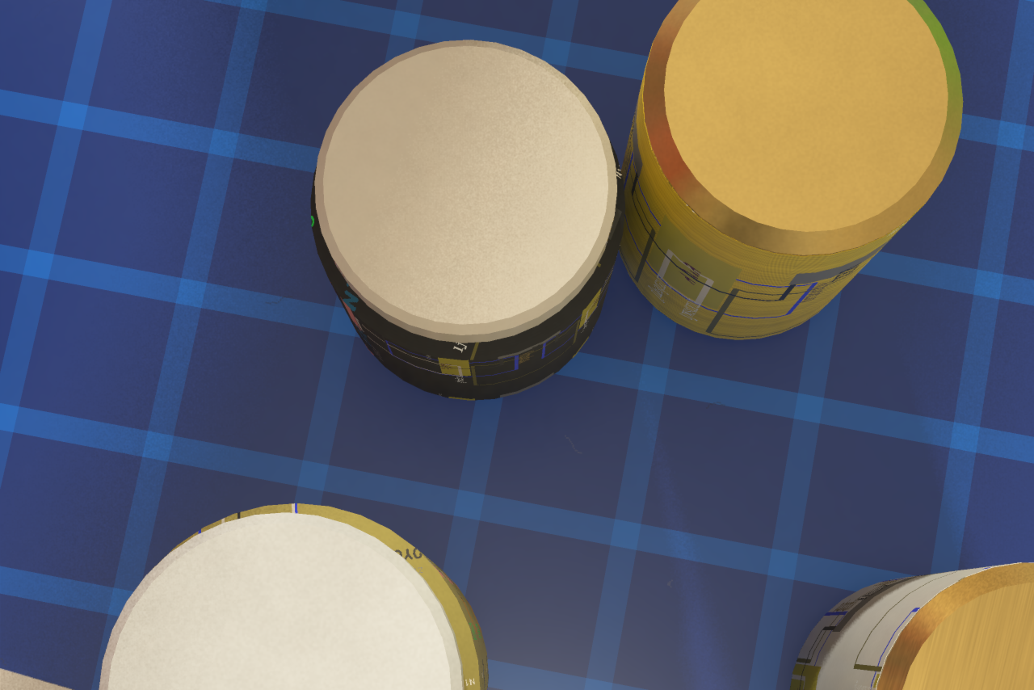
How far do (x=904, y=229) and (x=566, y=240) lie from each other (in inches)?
5.48

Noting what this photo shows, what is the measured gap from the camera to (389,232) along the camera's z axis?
0.40 metres

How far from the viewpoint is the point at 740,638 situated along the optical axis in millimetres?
488

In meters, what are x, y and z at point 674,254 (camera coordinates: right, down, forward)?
(0.036, -0.021, 0.428)

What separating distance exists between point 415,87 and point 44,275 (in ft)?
0.48

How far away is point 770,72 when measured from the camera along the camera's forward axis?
0.38 metres

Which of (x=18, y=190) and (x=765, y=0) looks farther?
(x=18, y=190)

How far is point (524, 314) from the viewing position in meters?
0.40

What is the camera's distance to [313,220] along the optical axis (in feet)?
1.38

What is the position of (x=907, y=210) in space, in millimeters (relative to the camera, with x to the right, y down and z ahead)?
(80, -27, 383)

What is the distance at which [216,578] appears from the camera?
34.0 cm

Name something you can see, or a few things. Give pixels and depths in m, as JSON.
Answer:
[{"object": "jar", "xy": [468, 217], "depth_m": 0.402}]

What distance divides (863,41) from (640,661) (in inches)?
7.11

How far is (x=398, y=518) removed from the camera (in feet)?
1.61

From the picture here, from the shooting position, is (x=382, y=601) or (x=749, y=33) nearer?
(x=382, y=601)

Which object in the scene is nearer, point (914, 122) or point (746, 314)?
point (914, 122)

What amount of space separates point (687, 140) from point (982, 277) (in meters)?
0.15

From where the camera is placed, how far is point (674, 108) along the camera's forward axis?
0.38 metres
